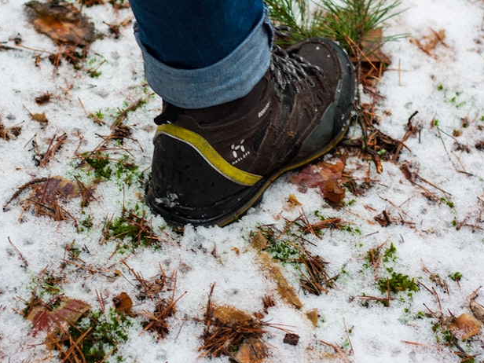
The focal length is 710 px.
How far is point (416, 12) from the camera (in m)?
1.065
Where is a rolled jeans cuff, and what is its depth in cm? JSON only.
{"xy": [213, 75], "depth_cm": 69.6}
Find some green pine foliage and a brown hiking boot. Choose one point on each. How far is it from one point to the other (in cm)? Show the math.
Green pine foliage: at (336, 5), depth: about 99.9 cm
Brown hiking boot: at (251, 136), depth: about 79.4 cm
Offset in the image plane: about 22.3 cm
Depth offset = 99.9 - 79.4 = 20.5 cm
Straight-line distance = sqrt(offset in the image plane^2 + depth offset^2) = sqrt(22.3^2 + 20.5^2) = 30.3 cm
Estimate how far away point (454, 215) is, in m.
0.852
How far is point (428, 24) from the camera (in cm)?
105.0
